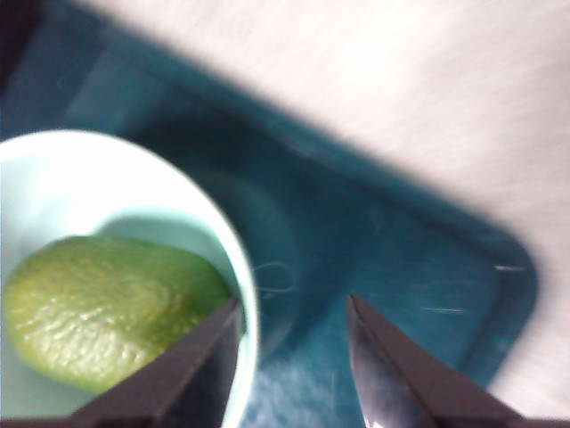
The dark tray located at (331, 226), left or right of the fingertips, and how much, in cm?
right by 1.6 cm
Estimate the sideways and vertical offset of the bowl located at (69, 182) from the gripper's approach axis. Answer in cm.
left by 8.5 cm, up by 2.8 cm
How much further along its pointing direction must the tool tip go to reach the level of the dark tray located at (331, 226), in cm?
approx. 5.5 cm
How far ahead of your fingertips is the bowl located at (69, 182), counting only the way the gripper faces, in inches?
approx. 1.7 in
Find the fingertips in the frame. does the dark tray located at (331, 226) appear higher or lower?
higher
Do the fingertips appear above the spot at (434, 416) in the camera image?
yes
